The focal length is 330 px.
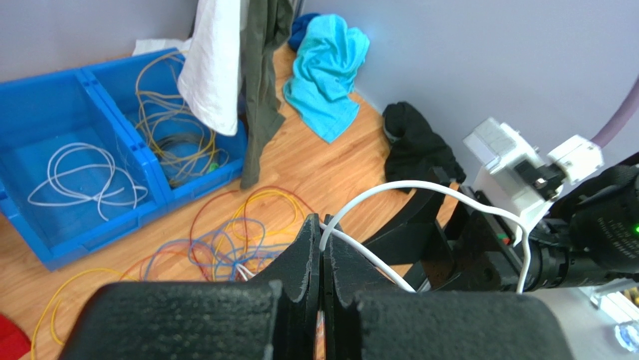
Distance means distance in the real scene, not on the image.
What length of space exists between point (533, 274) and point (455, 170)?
1.786 ft

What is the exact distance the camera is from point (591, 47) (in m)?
0.538

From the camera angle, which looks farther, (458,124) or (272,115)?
(458,124)

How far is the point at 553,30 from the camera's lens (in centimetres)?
56.0

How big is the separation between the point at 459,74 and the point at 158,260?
0.679 metres

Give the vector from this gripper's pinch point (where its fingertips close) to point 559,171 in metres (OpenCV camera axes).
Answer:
(0.134, -0.025, 0.032)

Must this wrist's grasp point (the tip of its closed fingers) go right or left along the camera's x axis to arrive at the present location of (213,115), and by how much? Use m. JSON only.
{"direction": "left", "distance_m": 0.138}

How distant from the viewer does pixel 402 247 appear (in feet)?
0.952

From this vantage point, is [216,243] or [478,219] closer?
[478,219]

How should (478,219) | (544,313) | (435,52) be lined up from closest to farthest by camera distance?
(544,313)
(478,219)
(435,52)

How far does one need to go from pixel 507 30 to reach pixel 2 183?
2.635 ft

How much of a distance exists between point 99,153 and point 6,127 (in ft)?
0.371

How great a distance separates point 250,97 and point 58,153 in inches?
13.31

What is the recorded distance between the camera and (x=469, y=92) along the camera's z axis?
2.306 feet

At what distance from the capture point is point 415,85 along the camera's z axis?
77.7 centimetres

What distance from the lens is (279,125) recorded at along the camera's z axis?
2.235 feet

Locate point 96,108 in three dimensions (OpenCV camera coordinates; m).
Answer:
(-0.331, -0.109, 0.466)

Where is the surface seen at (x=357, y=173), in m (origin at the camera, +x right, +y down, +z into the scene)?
(0.070, -0.020, 0.687)

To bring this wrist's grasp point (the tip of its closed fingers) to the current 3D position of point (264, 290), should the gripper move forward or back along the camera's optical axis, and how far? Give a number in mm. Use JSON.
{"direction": "back", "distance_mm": 116}

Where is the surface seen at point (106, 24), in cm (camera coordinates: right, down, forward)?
(-40.6, -29.5, 59.6)

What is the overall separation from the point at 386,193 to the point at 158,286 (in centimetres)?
66.5

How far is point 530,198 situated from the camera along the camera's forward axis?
0.189 meters

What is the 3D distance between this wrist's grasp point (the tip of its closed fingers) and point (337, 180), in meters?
0.513

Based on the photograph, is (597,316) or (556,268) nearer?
(556,268)

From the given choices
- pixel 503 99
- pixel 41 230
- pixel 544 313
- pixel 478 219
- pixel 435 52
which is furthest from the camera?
pixel 435 52

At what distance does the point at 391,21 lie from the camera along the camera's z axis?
0.745 metres

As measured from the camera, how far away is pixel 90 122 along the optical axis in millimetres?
541
